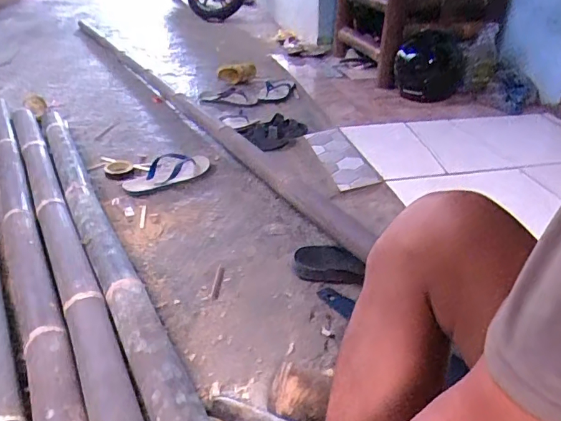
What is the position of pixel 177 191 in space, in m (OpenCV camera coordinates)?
(-0.285, -0.053, 1.301)

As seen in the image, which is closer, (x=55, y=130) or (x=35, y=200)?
(x=35, y=200)

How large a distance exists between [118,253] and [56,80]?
133.9 centimetres

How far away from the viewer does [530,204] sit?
1.33 metres

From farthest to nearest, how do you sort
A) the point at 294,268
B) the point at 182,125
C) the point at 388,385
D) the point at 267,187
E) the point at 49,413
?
the point at 182,125, the point at 267,187, the point at 294,268, the point at 49,413, the point at 388,385

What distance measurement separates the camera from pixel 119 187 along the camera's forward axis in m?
1.30

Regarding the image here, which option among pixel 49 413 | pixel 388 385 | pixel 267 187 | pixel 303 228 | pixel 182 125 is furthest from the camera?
pixel 182 125

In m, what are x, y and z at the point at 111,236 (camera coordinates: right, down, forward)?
(-0.365, 0.056, 1.014)

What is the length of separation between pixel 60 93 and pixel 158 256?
1082 mm

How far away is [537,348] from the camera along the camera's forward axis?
0.27 metres

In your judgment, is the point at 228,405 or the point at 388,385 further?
the point at 228,405

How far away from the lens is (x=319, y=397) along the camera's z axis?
66.3cm

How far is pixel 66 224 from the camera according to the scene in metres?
1.04

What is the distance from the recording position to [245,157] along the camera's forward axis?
138.2 centimetres

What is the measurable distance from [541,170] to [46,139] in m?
1.45

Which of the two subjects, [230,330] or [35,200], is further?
[35,200]

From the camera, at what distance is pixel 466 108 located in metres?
1.73

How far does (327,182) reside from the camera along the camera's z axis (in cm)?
131.0

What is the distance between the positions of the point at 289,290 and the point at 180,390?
13.46 inches

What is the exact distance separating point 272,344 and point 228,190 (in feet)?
1.81

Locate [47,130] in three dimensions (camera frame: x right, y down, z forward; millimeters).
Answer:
(-708, -244, 1430)

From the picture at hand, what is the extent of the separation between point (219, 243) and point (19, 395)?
0.53m

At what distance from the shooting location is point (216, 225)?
1.17 meters
